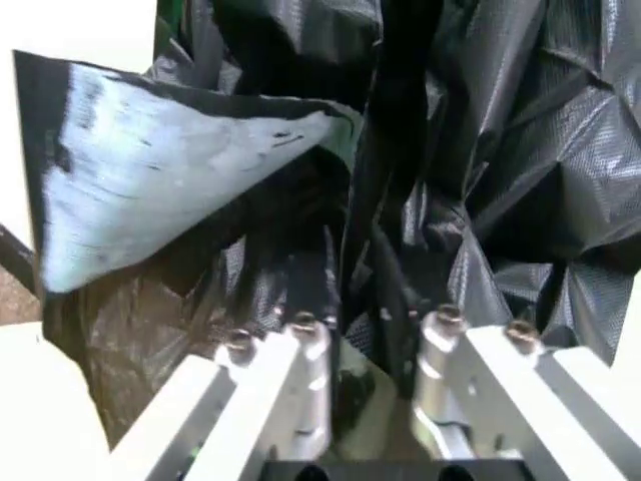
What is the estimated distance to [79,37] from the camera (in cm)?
32.2

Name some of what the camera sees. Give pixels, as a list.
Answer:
- crinkled black bag (481,169)

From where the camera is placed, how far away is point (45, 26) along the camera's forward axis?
0.332m

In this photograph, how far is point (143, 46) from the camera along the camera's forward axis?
0.300 m
